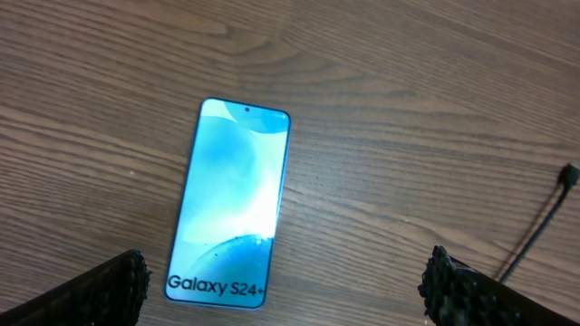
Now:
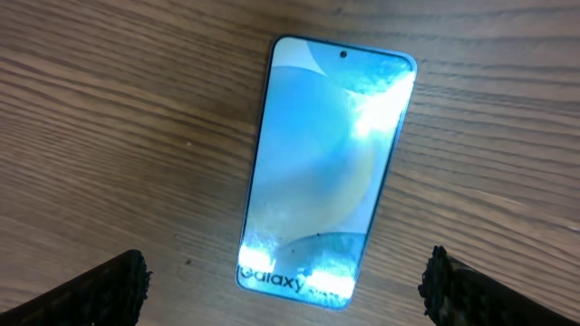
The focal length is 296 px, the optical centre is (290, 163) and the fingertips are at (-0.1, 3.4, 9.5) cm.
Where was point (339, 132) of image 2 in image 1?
[247, 159]
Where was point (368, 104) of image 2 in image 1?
[265, 139]
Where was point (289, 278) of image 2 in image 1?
[213, 282]
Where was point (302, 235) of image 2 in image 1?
[223, 240]
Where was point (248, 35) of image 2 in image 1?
[184, 99]
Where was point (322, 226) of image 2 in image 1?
[238, 231]
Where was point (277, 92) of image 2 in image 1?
[204, 133]
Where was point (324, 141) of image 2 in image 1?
[238, 165]
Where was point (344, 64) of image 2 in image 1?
[248, 115]
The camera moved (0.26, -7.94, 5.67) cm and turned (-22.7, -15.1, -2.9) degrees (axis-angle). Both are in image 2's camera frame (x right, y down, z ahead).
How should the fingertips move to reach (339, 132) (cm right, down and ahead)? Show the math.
In image 1: (247, 159)
Lens distortion: small
With the camera's turn undone = (247, 159) rotated by (22.7, 15.1, 2.9) degrees = (330, 34)
Shift in y = 34 - 132 = -98 px
Pixels from centre = 34 - 163 = -129 px
Depth = (focal length * move down - pixels from centre * move ahead) / shift = (296 * (-7.94) - (-129) * 5.67) / (-98) = (-2350.24 - (-731.43)) / (-98) = -1618.81 / (-98) = 16.5 cm
Right of the camera = (x - centre x) * depth / focal length = (339 - 290) * 16.5 / 296 = 2.7 cm
Down from the camera = (y - centre y) * depth / focal length = (132 - 163) * 16.5 / 296 = -1.7 cm
Offset = (right, down, depth) - fingertips = (2.7, -1.7, 16.5) - (-0.1, 3.4, 9.5) = (2.8, -5.1, 7.0) cm
Between the fingers? no
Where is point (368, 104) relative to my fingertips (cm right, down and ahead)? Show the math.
In image 1: (265, 139)
Lens distortion: small
With the camera's turn undone = (265, 139) rotated by (22.7, 15.1, 2.9) degrees = (351, 9)
Shift in y = 9 - 104 = -95 px
Pixels from centre = 9 - 163 = -154 px
Depth = (focal length * move down - pixels from centre * move ahead) / shift = (296 * (-7.94) - (-154) * 5.67) / (-95) = (-2350.24 - (-873.18)) / (-95) = -1477.06 / (-95) = 15.5 cm
Right of the camera = (x - centre x) * depth / focal length = (368 - 290) * 15.5 / 296 = 4.1 cm
Down from the camera = (y - centre y) * depth / focal length = (104 - 163) * 15.5 / 296 = -3.1 cm
Offset = (right, down, depth) - fingertips = (4.1, -3.1, 15.5) - (-0.1, 3.4, 9.5) = (4.2, -6.5, 6.0) cm
Between the fingers? no
